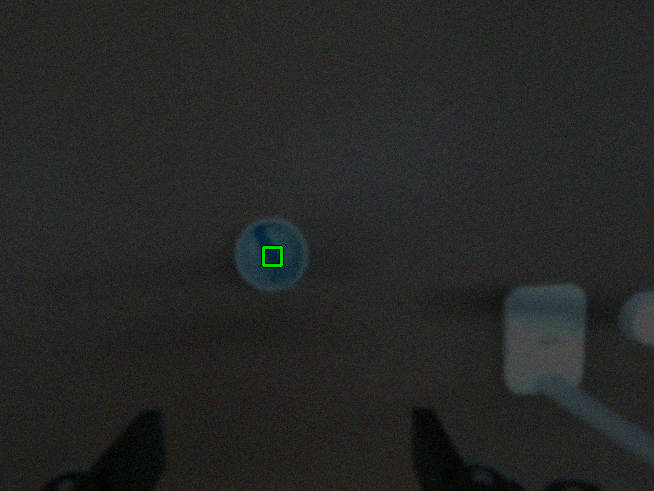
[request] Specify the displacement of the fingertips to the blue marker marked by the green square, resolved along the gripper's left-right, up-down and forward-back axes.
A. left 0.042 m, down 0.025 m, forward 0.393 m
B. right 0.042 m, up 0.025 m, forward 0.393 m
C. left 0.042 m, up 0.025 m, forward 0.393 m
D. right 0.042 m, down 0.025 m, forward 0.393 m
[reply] C
